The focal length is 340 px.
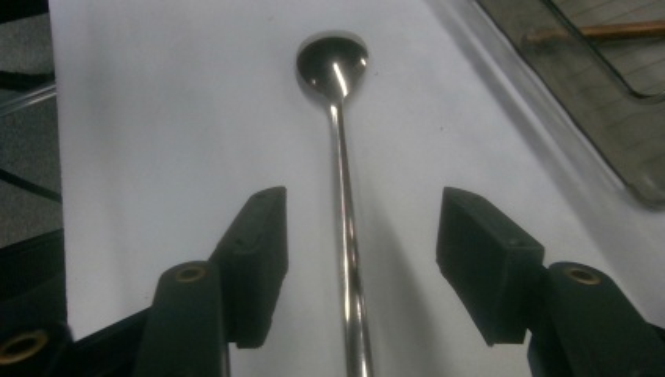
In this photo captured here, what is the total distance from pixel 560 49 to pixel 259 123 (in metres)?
0.139

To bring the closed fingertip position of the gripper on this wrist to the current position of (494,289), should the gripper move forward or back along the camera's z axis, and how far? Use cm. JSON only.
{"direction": "back", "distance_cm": 3.9}

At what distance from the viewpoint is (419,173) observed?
0.502ft

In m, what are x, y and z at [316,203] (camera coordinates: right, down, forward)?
(-0.007, 0.006, 0.153)

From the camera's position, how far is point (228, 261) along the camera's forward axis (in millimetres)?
70

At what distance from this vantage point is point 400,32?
182 millimetres

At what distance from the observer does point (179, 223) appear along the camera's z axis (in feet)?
0.511

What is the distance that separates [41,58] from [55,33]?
3.692 feet

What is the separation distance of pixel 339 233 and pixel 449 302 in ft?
0.169

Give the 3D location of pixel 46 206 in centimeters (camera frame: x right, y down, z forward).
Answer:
(-73.5, 4.4, 87.0)

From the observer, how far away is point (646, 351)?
1.97 inches

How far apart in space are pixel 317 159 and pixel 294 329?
0.075 meters

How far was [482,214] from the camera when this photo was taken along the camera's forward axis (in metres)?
0.084

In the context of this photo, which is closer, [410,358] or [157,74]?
[410,358]

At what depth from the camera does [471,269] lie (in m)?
0.083

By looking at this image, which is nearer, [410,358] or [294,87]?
[410,358]

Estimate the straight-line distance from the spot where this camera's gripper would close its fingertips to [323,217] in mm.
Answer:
40

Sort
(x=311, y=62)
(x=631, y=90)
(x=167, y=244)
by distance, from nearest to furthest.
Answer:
(x=631, y=90) → (x=167, y=244) → (x=311, y=62)

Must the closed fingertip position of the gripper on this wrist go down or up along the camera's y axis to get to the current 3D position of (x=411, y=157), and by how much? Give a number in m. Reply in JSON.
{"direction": "up", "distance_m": 0.023}

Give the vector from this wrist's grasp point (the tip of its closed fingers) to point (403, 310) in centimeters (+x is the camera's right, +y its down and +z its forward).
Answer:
(1.9, 3.9, 2.1)

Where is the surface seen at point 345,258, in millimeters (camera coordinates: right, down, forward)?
(6, 29, 142)

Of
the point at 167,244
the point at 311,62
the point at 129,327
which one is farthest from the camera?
the point at 311,62

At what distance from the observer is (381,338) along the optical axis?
0.429 feet

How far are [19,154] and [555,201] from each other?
4.062 ft

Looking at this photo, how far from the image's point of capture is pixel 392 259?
141 millimetres

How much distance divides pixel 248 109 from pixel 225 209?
2.13 inches

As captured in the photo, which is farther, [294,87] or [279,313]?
[294,87]
